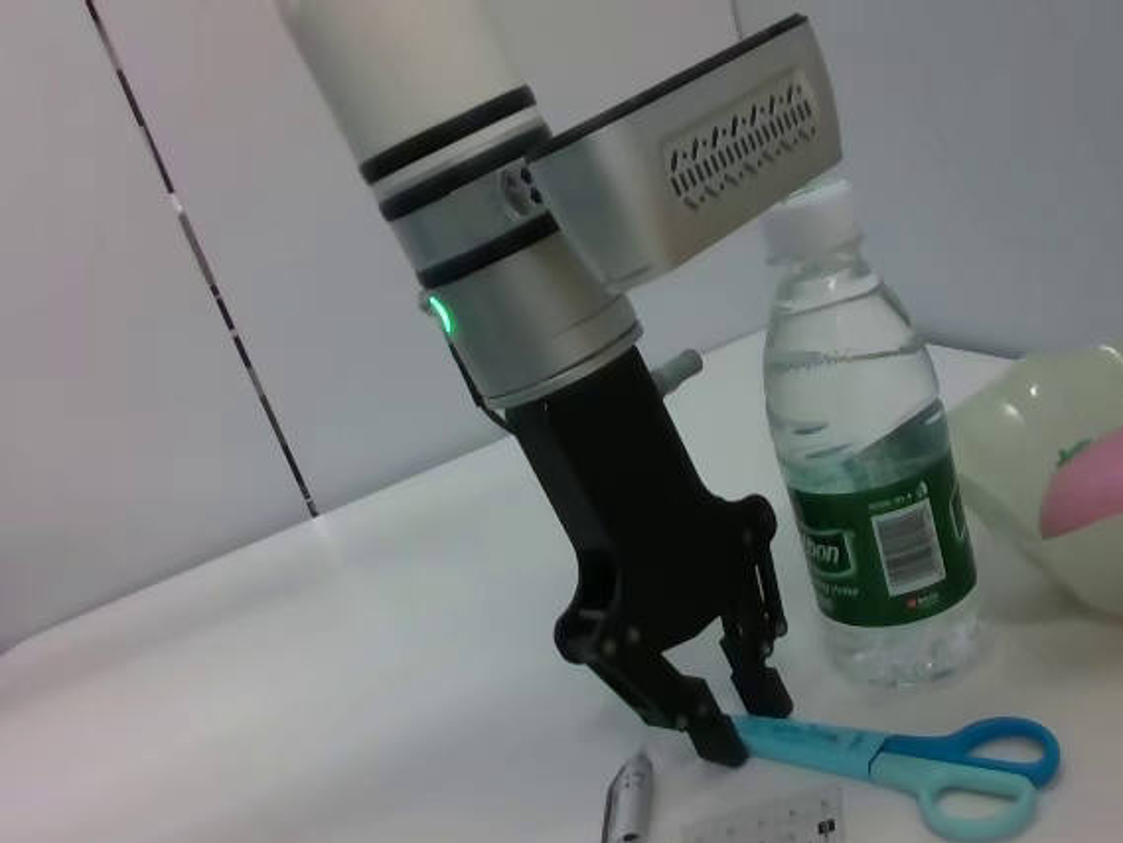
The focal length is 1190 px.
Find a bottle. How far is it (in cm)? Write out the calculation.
Location: (857, 419)
Edge pixels: (778, 455), (945, 416)
Span in pixels = sqrt((945 - 778)**2 + (455 - 416)**2) = 171 px
Real span ~ 5.7 cm
Distance from the camera = focal length * real span / span in pixels = 1190 * 5.7 / 171 = 39.7 cm
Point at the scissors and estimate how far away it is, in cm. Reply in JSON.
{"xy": [922, 768], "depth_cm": 38.5}
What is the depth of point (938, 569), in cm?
40.4
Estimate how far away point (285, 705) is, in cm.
57.2
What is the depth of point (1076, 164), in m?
0.610
